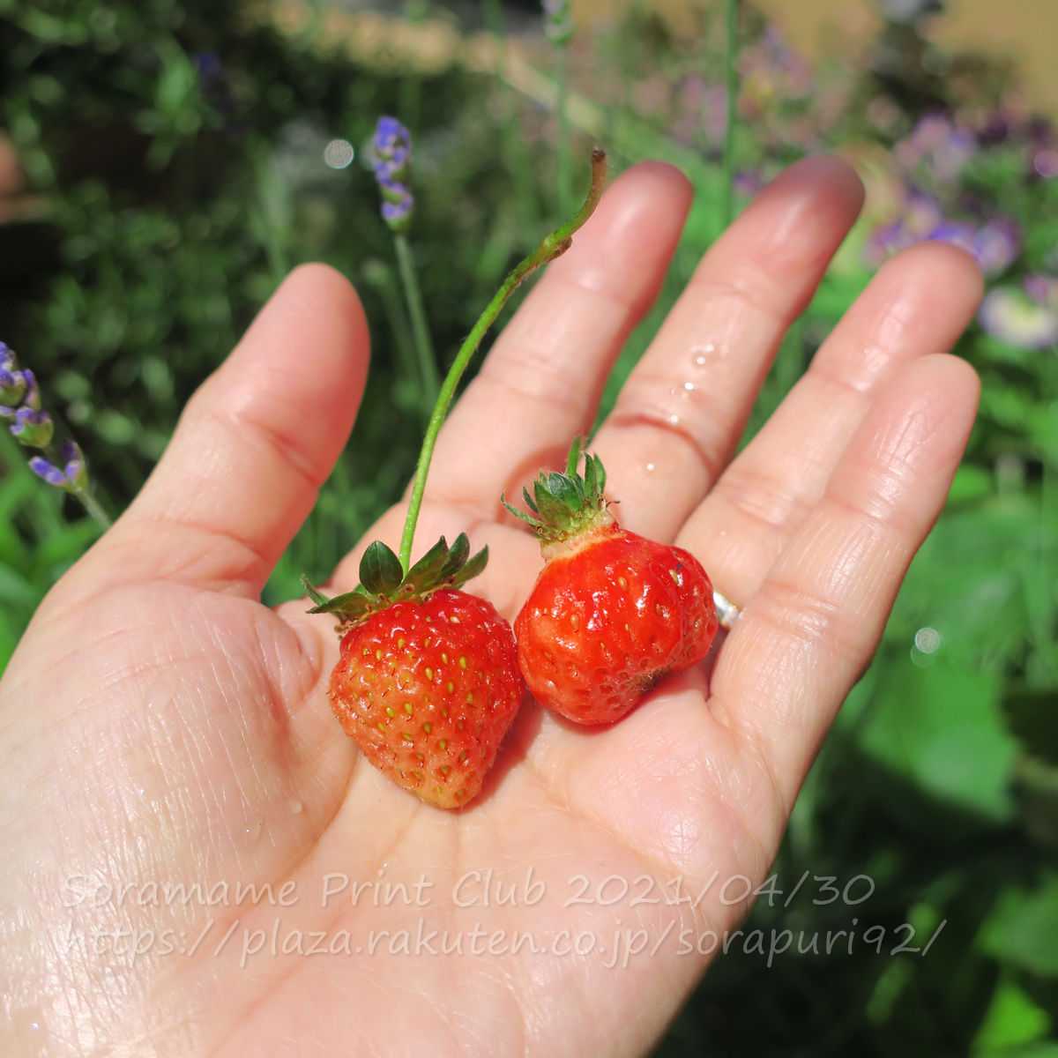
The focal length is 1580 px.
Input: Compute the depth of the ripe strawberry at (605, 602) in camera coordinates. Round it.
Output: 22 centimetres
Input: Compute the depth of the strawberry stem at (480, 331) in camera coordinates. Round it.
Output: 22 centimetres
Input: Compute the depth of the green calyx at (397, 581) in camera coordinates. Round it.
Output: 22 centimetres
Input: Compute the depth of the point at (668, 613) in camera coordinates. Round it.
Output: 22 centimetres
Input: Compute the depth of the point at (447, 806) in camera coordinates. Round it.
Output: 22 centimetres
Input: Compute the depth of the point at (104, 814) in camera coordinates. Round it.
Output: 20 centimetres
